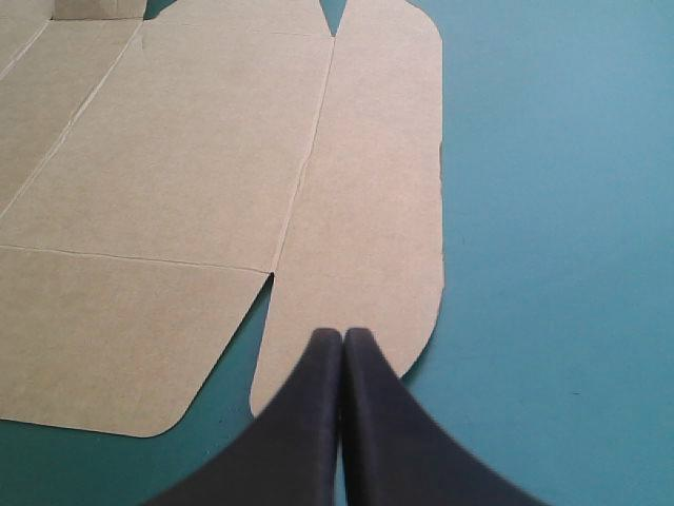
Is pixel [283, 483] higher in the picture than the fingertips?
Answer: No.
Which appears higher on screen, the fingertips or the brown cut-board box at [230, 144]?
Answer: The brown cut-board box at [230, 144].
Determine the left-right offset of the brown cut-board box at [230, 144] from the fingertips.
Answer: 79 millimeters to the left.
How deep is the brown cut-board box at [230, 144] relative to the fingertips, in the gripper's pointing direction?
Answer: Roughly 270 millimeters.
